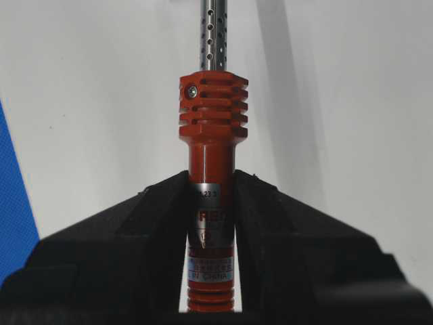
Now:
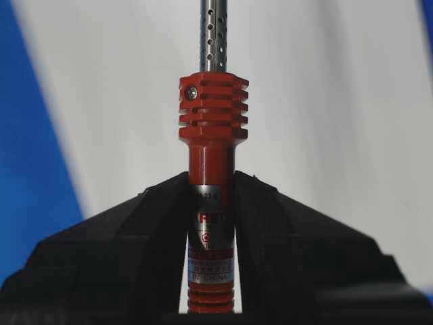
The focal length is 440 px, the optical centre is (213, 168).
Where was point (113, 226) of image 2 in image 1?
on the gripper
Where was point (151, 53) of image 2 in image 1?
[131, 81]
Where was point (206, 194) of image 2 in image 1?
moved
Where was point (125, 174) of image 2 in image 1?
hidden
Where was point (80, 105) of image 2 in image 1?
[43, 140]
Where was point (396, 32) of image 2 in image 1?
[430, 68]
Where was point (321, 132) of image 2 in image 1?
[330, 182]
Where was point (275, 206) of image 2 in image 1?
on the gripper
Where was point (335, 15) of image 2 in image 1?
[359, 44]
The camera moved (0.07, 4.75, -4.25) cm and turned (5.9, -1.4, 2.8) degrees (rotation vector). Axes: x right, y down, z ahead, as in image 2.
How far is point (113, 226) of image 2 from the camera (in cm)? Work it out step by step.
Match in image 1: it moves with the camera, so can't triangulate
Depth ≈ 8.9 cm
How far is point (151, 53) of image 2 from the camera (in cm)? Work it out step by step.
Match in image 1: (131, 81)
Lens distortion: small
Without the rotation = (131, 81) rotated by (-5.9, 1.4, -2.8) degrees = (140, 131)
Parallax in y = 131 - 53 = 78 px
Pixels from centre = 131 - 168 = -37 px
Depth = (focal length * move down - pixels from centre * move ahead) / parallax = (440 * 4.75 - (-37) * (-4.25)) / 78 = (2090 - 157.25) / 78 = 1932.75 / 78 = 24.8 cm
